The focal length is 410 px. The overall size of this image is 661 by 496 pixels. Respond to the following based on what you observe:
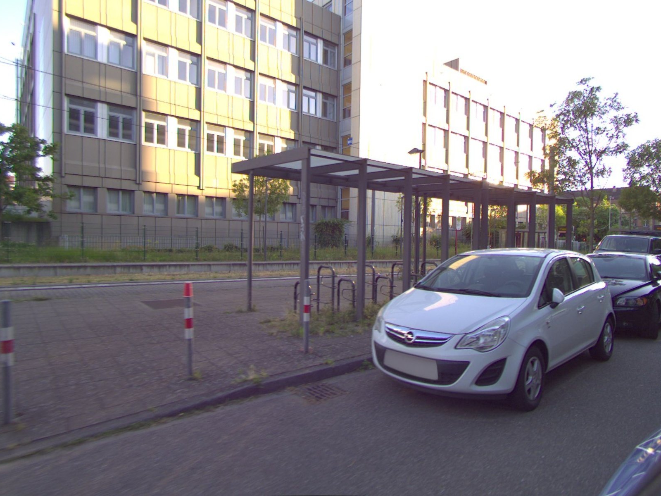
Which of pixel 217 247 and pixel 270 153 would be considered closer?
pixel 270 153

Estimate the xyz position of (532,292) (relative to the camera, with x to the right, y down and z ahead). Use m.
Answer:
(2.01, 0.43, 4.13)

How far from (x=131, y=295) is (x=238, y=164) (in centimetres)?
335

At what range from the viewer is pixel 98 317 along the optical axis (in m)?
6.25

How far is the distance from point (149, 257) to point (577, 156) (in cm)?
1923

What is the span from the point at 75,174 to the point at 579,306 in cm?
2759

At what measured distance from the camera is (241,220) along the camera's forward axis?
31.9 meters

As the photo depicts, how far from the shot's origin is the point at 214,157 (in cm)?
3041

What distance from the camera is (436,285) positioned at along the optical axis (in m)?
4.77

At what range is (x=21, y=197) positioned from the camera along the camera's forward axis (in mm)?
19247

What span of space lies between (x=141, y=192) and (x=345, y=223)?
57.9 feet

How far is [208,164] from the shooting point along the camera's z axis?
3016 centimetres

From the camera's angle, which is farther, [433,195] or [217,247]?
[217,247]

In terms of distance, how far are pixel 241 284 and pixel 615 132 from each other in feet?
42.7

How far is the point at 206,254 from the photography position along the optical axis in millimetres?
22513

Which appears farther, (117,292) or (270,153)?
(117,292)

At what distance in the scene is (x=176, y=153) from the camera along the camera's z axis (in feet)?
93.9

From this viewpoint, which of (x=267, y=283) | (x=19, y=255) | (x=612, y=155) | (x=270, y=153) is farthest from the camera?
(x=19, y=255)

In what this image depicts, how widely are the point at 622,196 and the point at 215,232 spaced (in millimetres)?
26476

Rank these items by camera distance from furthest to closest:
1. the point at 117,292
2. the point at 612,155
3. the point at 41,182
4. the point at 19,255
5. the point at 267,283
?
the point at 41,182 → the point at 19,255 → the point at 612,155 → the point at 267,283 → the point at 117,292

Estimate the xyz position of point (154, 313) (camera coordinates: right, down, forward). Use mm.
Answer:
(-2908, 1037, 6718)

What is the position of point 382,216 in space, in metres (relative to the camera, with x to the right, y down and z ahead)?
(4.82, -2.83, 38.08)

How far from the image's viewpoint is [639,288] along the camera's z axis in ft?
22.7
